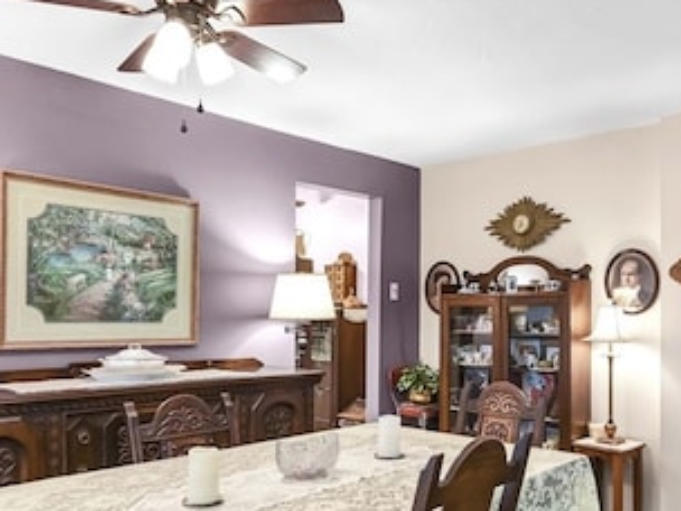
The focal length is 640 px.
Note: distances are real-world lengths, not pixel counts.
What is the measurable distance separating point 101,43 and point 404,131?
1.80 m

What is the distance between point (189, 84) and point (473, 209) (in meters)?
2.17

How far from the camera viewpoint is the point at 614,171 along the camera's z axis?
389 centimetres

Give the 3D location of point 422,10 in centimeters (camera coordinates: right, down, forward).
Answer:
(31, -90, 247)

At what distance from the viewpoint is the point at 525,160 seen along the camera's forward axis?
4356 millimetres

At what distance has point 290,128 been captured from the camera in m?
4.02

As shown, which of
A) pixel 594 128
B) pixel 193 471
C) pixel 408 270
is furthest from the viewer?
pixel 408 270

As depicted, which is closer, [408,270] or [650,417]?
[650,417]

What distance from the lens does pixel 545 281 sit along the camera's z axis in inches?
160

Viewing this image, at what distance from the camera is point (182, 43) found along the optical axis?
2017 millimetres

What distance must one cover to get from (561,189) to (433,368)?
1535mm

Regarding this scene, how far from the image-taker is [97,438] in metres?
2.58

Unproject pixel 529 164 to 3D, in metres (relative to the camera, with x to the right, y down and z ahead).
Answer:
(1.29, -0.60, 4.32)

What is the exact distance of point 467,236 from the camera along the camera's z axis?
462 centimetres

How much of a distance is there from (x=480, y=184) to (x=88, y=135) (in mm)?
2569

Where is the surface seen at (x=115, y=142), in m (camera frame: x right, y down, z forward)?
(-1.09, -0.54, 3.34)

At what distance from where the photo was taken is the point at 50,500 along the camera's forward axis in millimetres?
1633

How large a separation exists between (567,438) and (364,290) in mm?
2642

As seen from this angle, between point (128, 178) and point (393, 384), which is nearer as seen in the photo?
point (128, 178)

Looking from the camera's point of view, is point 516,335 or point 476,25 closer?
point 476,25

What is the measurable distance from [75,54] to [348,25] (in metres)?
1.24

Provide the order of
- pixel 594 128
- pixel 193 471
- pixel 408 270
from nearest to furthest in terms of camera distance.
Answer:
pixel 193 471
pixel 594 128
pixel 408 270

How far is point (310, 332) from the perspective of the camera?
5.55 m
